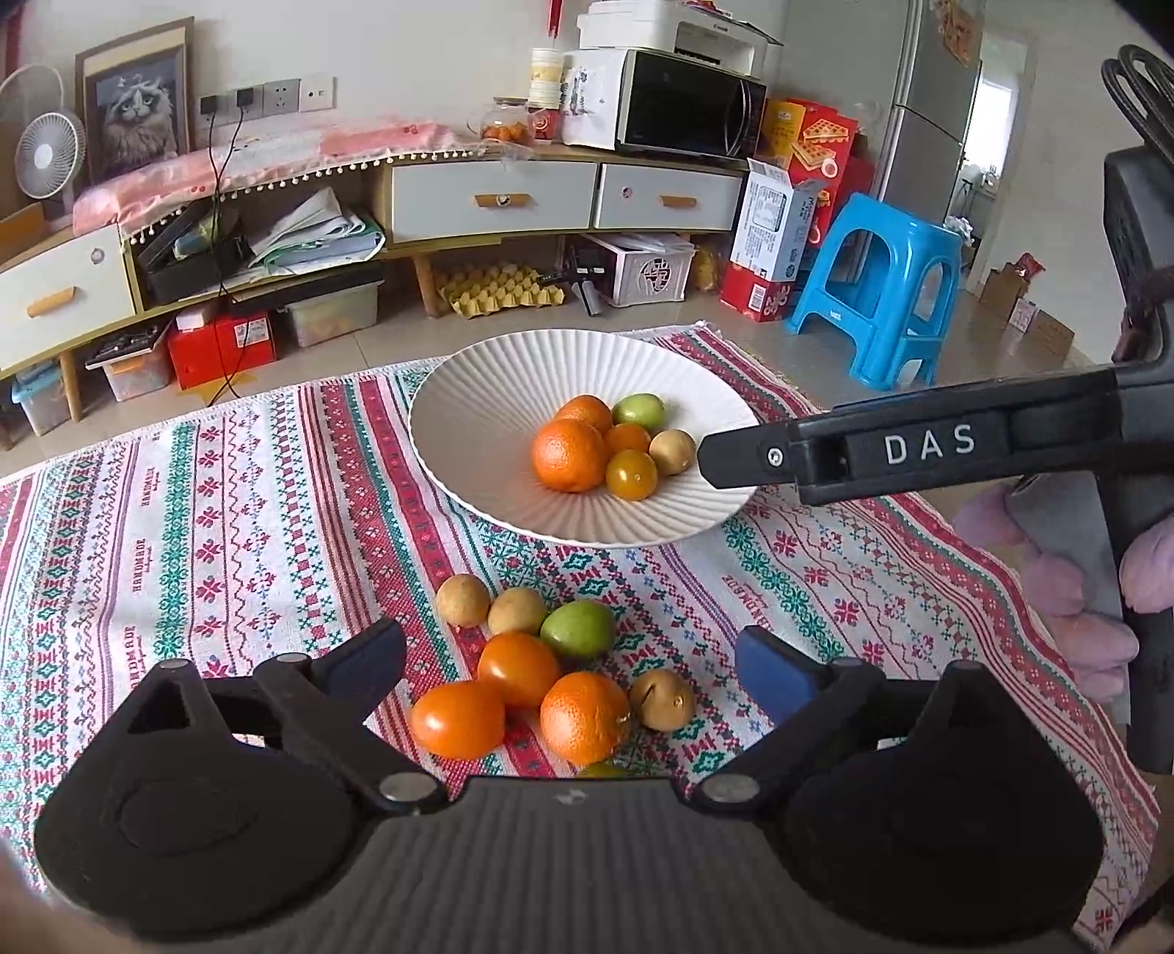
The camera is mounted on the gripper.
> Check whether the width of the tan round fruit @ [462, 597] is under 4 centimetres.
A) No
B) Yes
B) Yes
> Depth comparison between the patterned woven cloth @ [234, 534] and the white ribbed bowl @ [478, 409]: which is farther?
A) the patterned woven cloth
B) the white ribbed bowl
B) the white ribbed bowl
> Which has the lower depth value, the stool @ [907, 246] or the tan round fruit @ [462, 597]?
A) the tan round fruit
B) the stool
A) the tan round fruit
